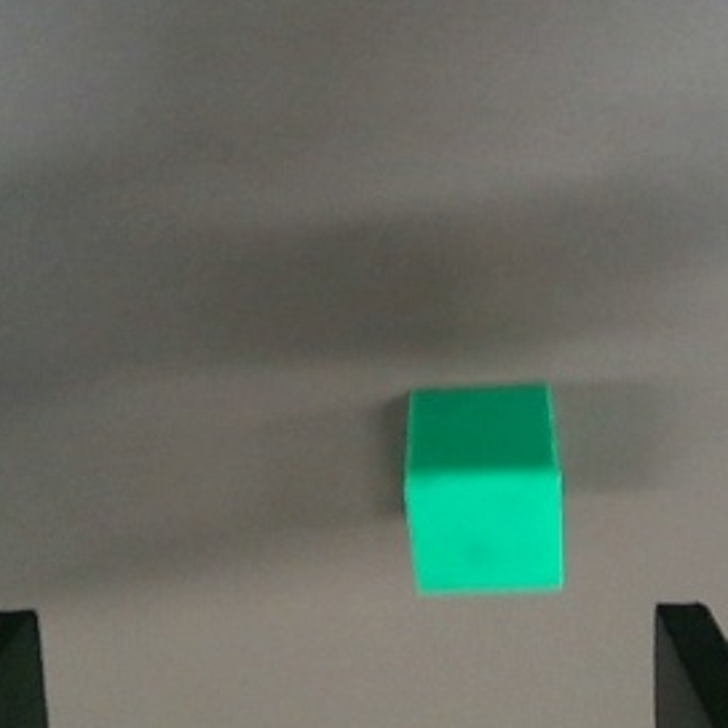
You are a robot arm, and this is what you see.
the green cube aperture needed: 3.5 centimetres
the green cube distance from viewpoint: 24.0 centimetres
